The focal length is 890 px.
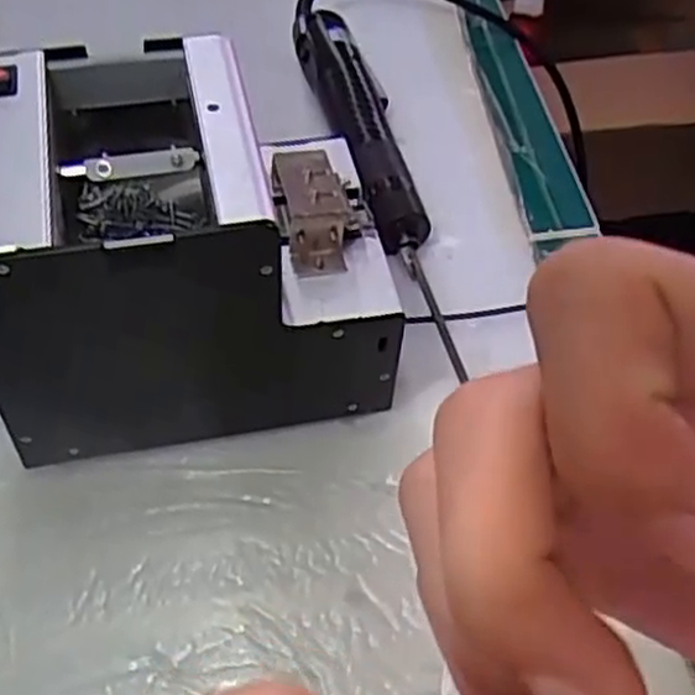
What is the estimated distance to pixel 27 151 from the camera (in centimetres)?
34.7

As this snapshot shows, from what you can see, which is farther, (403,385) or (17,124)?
(403,385)

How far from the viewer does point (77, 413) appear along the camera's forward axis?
397 mm

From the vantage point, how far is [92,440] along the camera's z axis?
41.4cm

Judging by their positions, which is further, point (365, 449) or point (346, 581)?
point (365, 449)

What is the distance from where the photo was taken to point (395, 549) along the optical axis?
40.0 centimetres

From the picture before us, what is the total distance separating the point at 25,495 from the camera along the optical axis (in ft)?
1.373

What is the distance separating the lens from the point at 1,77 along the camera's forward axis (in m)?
0.374

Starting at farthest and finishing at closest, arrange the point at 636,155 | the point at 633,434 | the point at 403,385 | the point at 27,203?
1. the point at 636,155
2. the point at 403,385
3. the point at 27,203
4. the point at 633,434

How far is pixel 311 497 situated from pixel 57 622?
0.125 meters

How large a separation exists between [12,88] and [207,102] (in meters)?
0.081

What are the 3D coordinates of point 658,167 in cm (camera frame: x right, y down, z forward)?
(39.7, -22.9, 114.9)

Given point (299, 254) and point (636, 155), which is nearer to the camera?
point (299, 254)

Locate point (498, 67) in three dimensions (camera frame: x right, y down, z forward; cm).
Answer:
(10.4, -19.2, 61.8)

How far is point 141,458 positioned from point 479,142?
12.02 inches

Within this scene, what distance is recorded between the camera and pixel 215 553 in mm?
399

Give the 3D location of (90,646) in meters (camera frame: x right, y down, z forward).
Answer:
(-0.109, 0.127, 0.373)

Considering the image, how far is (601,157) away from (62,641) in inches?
36.81

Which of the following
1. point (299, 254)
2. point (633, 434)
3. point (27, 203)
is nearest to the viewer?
point (633, 434)

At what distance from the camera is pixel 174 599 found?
0.386 metres

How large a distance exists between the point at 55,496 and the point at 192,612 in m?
0.091

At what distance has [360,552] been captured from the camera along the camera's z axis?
401 millimetres

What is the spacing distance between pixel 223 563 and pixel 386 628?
3.08 inches
